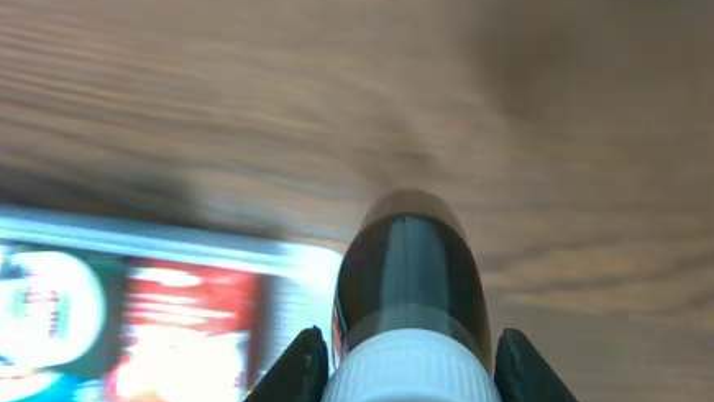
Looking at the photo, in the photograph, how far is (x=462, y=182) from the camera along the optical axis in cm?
31.4

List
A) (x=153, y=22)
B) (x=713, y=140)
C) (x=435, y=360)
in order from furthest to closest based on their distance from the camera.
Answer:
(x=153, y=22), (x=713, y=140), (x=435, y=360)

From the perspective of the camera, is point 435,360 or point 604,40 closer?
point 435,360

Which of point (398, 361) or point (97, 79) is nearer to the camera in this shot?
point (398, 361)

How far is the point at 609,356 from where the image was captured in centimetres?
30.8

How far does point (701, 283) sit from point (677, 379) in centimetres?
6.0

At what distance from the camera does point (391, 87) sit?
0.316 metres

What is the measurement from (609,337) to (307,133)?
0.716 feet

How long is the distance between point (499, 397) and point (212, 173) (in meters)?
0.281

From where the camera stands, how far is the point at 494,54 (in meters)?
0.307

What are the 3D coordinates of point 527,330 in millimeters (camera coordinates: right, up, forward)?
(103, -78, 313)

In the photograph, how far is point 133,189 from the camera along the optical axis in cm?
34.0

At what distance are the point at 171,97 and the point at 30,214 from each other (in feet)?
0.370

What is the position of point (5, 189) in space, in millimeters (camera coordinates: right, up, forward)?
(-215, 8, 351)

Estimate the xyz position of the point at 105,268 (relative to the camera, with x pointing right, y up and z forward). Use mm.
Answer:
(-123, -33, 279)

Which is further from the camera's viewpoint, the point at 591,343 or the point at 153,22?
the point at 153,22

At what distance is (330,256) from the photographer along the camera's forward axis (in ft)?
1.070

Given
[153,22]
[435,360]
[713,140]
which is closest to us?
[435,360]

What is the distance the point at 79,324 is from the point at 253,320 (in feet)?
0.274

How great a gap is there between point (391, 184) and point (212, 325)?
12.5cm

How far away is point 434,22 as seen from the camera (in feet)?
1.017

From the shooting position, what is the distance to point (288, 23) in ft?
1.055

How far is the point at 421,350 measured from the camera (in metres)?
0.081
